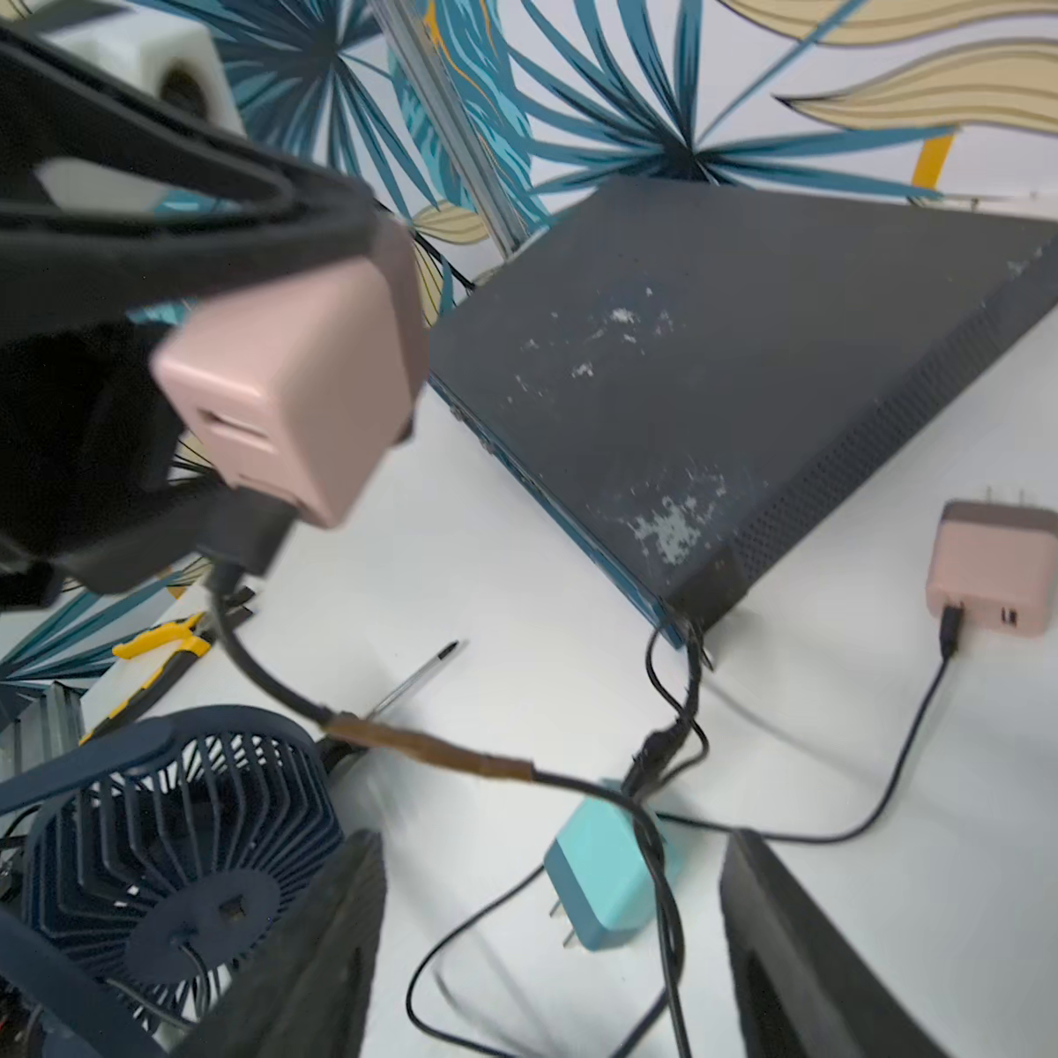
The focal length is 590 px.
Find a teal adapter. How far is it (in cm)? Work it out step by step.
Location: (595, 865)
Edges: (554, 889), (642, 858)
Apparent size = √((642 - 554)² + (889 - 858)²) = 93 px
Physical size ≈ 3.9 cm
Distance = focal length · physical size / apparent size = 590 · 3.9 / 93 = 24.7 cm
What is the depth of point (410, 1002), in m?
0.268
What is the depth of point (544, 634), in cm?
36.1
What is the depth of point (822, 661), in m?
0.275
